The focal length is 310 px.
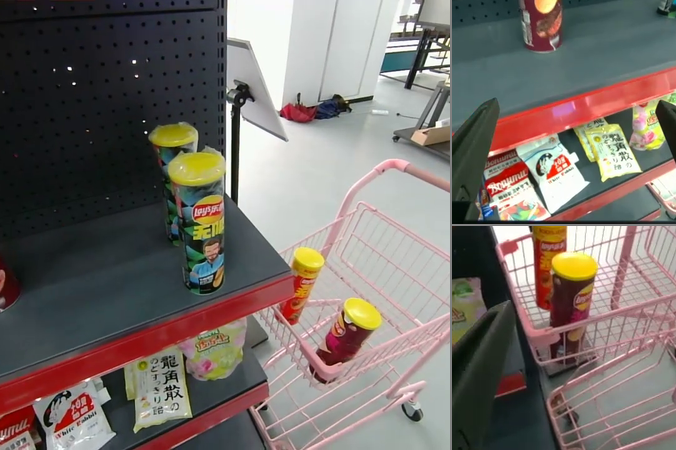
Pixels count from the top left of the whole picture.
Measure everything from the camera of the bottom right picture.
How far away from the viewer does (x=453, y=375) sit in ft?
0.298

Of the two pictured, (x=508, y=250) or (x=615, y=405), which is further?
(x=615, y=405)

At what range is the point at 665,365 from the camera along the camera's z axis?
1313mm

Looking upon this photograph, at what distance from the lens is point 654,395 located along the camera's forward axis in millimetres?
1236

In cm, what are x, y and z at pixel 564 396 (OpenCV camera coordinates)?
(0.6, 22.4, 123.2)

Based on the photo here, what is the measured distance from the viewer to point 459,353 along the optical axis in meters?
0.095

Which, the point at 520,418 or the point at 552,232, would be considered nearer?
the point at 552,232

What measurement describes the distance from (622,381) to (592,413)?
0.186 metres

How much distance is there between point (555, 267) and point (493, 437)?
2.538ft

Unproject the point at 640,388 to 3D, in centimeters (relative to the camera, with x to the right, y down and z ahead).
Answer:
(31.3, 20.8, 126.4)

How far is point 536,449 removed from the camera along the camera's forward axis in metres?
1.041

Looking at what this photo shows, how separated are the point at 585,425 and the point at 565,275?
84.5 cm

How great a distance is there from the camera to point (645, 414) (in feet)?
3.831

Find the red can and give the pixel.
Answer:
(548, 257)

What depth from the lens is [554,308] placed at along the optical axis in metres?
0.514

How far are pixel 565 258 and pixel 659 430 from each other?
87.5cm

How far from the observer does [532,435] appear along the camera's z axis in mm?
1069
